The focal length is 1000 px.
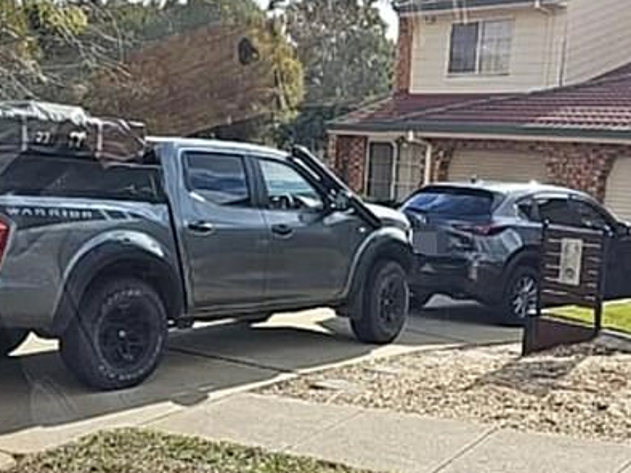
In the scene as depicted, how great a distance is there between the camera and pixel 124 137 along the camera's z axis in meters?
7.41

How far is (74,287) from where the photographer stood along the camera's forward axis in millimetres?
6665

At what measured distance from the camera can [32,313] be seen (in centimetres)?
645

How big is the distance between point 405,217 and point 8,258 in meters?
5.15

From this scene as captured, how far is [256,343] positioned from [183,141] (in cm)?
217

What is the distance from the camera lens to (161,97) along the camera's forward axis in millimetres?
20015

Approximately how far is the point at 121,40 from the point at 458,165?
8590mm

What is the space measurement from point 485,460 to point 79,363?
2.90 meters

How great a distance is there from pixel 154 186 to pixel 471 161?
41.3 ft

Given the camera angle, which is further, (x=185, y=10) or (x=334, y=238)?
(x=185, y=10)

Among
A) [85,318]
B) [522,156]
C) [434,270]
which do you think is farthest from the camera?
[522,156]

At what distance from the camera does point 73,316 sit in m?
6.72

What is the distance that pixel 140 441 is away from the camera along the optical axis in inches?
224

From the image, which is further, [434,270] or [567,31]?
[567,31]

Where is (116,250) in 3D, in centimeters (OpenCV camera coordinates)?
(-138, 10, 691)

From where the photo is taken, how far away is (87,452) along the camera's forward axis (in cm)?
547

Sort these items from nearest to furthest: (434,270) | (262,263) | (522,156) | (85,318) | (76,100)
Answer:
(85,318), (262,263), (434,270), (76,100), (522,156)

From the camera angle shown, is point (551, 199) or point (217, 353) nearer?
point (217, 353)

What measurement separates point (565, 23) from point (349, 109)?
10532mm

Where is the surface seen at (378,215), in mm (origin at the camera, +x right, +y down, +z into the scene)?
(586, -196, 9374)

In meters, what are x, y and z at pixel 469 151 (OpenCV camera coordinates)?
(2.96, -1.64, 19.26)

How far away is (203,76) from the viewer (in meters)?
22.6

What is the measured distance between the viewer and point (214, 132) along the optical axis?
2326cm
